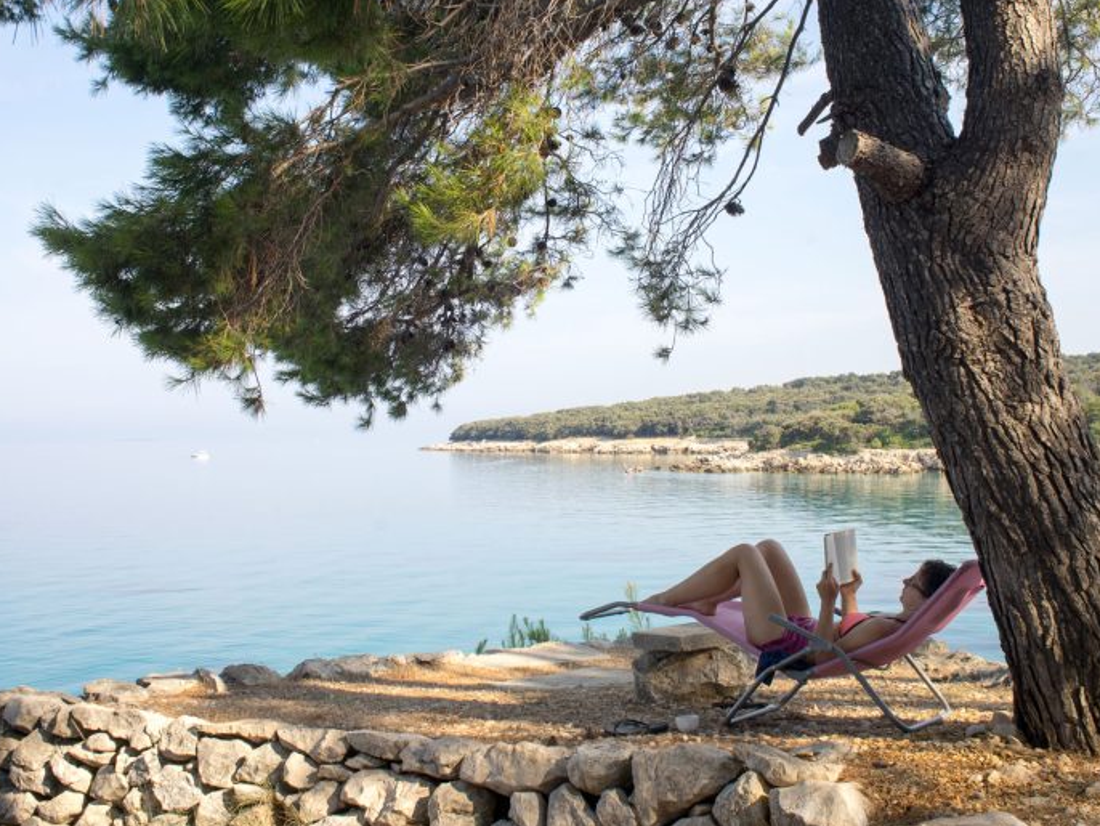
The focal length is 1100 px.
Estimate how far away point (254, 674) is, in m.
5.789
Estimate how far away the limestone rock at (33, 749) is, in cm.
500.4
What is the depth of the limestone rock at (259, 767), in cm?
453.5
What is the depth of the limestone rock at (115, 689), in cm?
545.3
